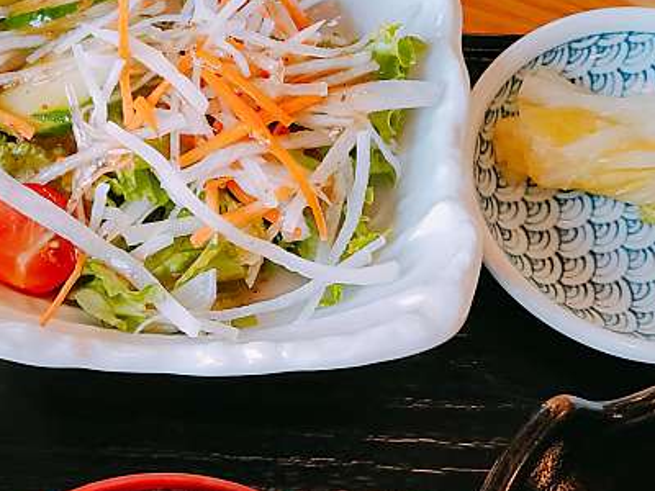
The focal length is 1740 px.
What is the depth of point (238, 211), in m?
0.380
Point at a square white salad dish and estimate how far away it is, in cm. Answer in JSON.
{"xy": [187, 125], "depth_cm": 38.2}
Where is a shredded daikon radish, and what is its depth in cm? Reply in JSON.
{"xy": [72, 234], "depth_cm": 37.5}
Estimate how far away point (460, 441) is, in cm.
37.9
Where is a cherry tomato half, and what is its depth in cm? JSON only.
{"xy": [23, 247], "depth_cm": 37.6}
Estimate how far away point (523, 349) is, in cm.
38.7
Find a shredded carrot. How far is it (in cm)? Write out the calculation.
Location: (271, 146)
Edges: (208, 72), (325, 233)
Apparent size = sqrt((325 - 208)^2 + (233 - 72)^2) = 199 px
Actual size: about 4.3 cm
Distance = focal length * actual size / apparent size = 1740 * 4.3 / 199 = 37.6 cm
